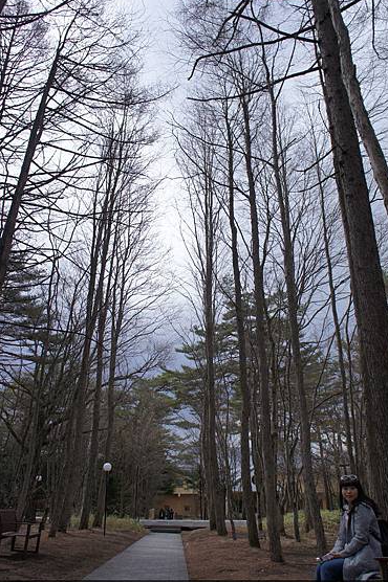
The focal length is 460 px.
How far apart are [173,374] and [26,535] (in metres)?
21.3

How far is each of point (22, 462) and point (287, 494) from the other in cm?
825

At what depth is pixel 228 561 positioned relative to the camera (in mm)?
7318

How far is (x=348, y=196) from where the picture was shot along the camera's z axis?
4.20 m

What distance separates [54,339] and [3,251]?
7.72m

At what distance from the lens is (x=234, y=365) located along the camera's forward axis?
831 inches

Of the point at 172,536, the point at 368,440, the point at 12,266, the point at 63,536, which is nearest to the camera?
the point at 368,440

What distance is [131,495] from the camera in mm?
27568

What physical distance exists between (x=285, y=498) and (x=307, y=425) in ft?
26.4

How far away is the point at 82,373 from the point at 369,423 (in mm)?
9338

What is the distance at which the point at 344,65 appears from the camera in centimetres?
434

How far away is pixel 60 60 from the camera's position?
18.6ft

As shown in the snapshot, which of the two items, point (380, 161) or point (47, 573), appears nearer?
point (380, 161)

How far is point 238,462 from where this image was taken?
23804 mm

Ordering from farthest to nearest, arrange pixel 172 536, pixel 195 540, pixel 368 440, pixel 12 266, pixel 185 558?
pixel 172 536, pixel 195 540, pixel 185 558, pixel 12 266, pixel 368 440

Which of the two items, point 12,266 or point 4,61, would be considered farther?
point 12,266

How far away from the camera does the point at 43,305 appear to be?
1210cm

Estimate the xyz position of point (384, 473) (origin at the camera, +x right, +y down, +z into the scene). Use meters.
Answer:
(1.40, 1.35, 3.44)

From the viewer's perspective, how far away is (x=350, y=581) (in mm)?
3362

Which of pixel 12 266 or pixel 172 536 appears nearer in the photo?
pixel 12 266

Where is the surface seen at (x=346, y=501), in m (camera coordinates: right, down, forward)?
(1.23, 1.70, 3.77)

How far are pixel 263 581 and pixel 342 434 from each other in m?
17.8

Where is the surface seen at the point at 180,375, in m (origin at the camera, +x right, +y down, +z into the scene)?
(-0.78, 5.02, 27.68)
